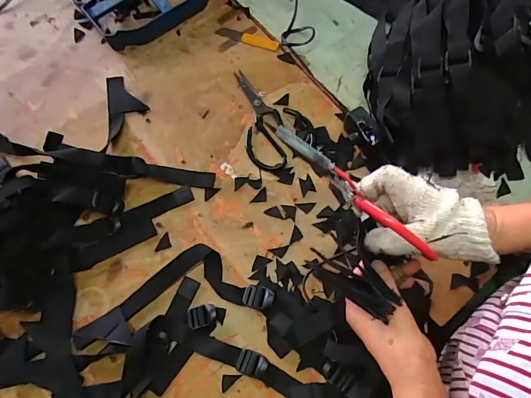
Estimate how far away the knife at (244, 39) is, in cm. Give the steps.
Edges: (217, 29), (279, 47)
Real size parallel to the image plane: about 11.2 cm
Size in pixels = sqrt((279 - 217)^2 + (47 - 29)^2) = 65 px
Focal length: about 370 px
Distance from the camera = focal length * real size / size in pixels = 370 * 11.2 / 65 = 63.8 cm
